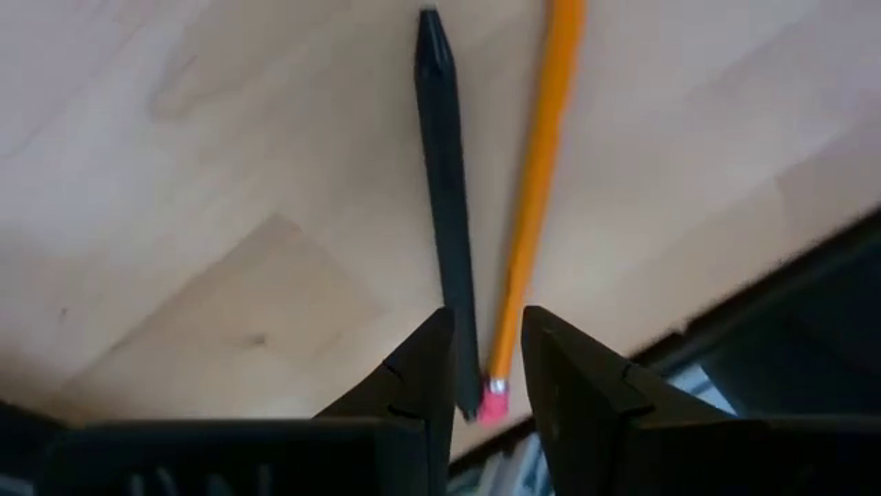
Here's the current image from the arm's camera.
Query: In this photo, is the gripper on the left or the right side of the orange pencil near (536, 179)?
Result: Left
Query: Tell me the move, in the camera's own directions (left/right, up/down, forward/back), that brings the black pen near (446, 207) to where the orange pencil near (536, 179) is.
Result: 26 mm to the right / 8 mm up / 0 mm back
